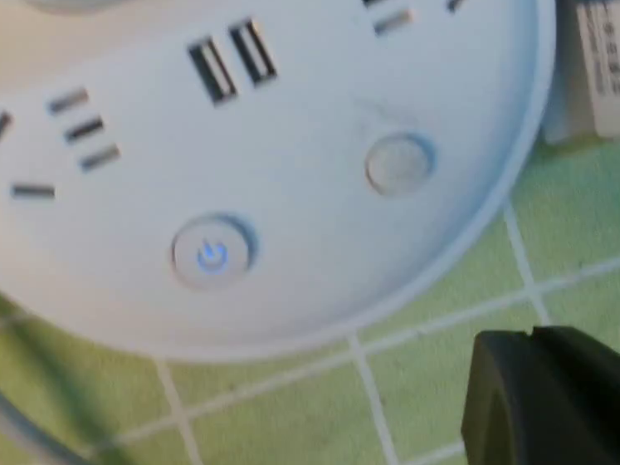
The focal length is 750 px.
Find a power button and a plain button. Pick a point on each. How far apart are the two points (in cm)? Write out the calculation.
Power button: pixel (212, 253), depth ≈ 16.3 cm
Plain button: pixel (399, 163), depth ≈ 16.3 cm
Gap in the image plane ≈ 4.5 cm
Depth gap = 16.3 − 16.3 = 0.0 cm
Straight-line distance = √(gap in the image plane² + depth gap²) = √(4.5² + 0.0²) = 4.5 cm
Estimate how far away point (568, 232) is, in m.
0.20
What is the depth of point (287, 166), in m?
0.16
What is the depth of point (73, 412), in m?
0.20
